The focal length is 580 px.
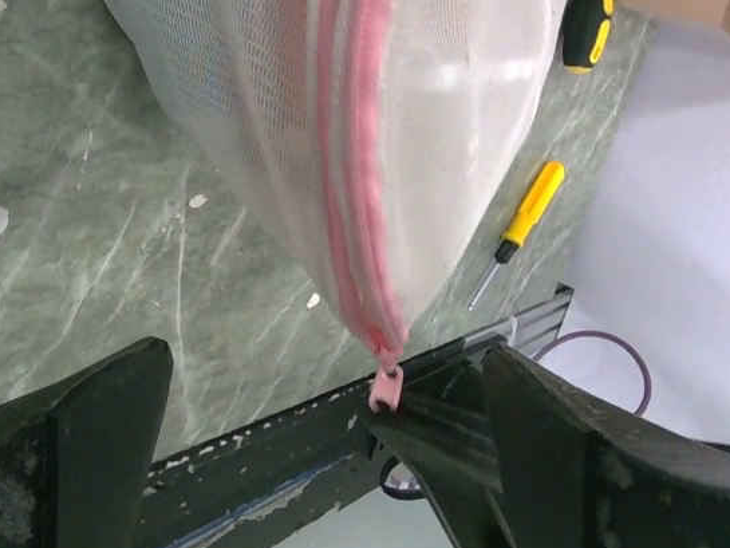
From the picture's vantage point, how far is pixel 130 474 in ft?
0.400

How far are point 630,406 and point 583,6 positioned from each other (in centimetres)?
48.5

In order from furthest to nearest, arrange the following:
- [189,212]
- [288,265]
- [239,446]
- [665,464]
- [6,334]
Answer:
[239,446], [288,265], [189,212], [6,334], [665,464]

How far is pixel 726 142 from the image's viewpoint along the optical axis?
59.9 cm

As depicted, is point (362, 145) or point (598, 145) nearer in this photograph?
point (362, 145)

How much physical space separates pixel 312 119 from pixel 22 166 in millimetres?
116

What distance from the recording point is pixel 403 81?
0.113m

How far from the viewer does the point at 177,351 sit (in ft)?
0.857

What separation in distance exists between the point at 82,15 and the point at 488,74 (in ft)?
0.419

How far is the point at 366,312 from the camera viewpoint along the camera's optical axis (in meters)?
0.134

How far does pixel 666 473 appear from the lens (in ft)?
0.224

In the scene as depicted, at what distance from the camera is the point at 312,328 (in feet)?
1.099

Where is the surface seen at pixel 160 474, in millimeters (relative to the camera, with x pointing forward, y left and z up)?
(284, 103, -101)

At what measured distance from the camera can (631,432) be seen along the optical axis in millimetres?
88

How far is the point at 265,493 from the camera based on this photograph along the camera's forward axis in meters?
0.366

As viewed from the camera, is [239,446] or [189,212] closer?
[189,212]

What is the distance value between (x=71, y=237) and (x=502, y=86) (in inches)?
6.05

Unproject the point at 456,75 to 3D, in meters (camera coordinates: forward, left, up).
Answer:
(0.123, -0.019, 0.042)

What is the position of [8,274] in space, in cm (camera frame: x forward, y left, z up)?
(18.9, 11.9, 0.0)

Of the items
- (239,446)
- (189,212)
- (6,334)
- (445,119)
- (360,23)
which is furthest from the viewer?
(239,446)

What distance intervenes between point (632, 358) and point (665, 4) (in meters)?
0.407

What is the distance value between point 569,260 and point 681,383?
0.186 metres
